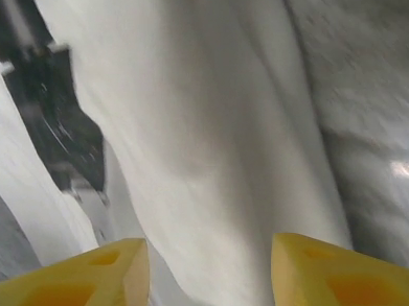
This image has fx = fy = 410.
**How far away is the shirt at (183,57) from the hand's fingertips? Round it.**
Roughly 5 centimeters

